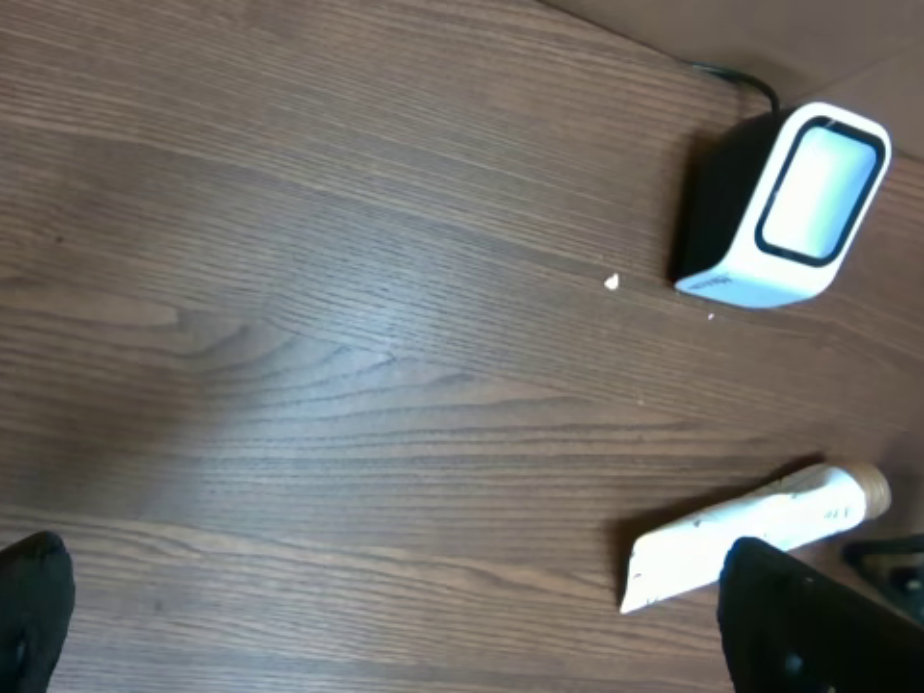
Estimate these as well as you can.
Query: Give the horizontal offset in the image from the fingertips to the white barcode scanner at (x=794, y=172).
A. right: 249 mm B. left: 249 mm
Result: A.
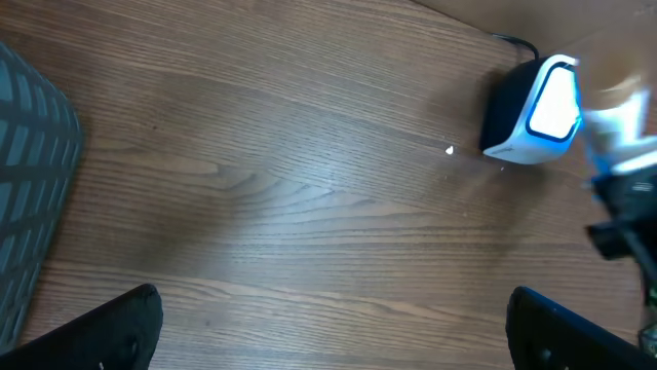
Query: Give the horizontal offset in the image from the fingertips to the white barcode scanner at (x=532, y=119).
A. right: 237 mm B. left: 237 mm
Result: A.
